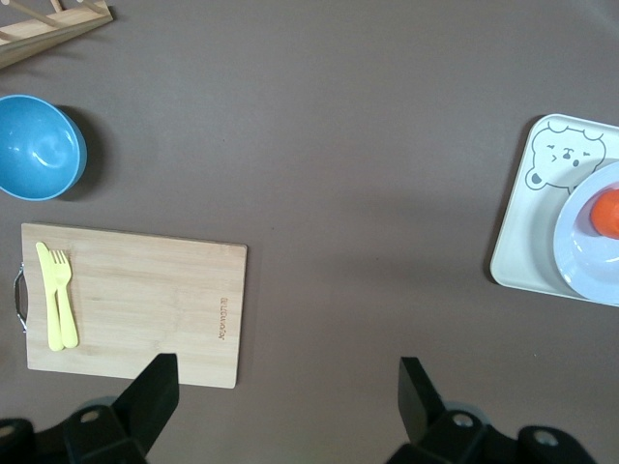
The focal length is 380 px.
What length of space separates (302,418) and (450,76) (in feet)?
1.93

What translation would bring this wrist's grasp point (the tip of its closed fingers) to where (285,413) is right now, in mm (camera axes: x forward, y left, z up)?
(466, 35, -237)

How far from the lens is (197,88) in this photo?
526 millimetres

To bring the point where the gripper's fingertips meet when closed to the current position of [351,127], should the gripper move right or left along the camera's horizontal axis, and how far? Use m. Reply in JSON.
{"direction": "right", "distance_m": 0.067}

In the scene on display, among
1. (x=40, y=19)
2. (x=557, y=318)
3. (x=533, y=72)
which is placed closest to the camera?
(x=40, y=19)

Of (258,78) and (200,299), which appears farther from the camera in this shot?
(200,299)

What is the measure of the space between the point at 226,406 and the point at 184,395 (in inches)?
2.85

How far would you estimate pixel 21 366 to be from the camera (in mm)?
599

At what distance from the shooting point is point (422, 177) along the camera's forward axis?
56.2cm

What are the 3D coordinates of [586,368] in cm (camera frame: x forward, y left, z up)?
(63.0, -46.5, -22.5)

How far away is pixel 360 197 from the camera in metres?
0.56

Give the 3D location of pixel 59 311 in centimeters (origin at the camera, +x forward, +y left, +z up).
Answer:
(56.7, 38.6, -11.6)

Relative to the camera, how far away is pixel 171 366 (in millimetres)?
145

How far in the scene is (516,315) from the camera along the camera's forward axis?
609 mm

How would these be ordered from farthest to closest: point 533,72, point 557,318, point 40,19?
point 557,318, point 533,72, point 40,19

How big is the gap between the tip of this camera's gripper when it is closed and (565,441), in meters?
0.10

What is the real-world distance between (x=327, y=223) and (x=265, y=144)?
14.8cm

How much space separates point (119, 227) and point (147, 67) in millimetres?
235

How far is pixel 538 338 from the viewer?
2.028 ft

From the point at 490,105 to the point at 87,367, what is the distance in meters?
0.74

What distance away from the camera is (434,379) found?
62.6 cm

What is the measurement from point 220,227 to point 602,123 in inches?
23.34

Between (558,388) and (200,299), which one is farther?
(558,388)

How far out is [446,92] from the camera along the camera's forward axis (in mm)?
539

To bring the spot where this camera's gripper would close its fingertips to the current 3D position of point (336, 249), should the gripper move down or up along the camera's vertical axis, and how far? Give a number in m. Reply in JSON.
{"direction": "up", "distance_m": 0.041}

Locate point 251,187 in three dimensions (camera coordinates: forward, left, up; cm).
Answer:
(55.6, 9.0, 7.3)

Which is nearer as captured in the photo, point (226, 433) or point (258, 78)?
point (258, 78)
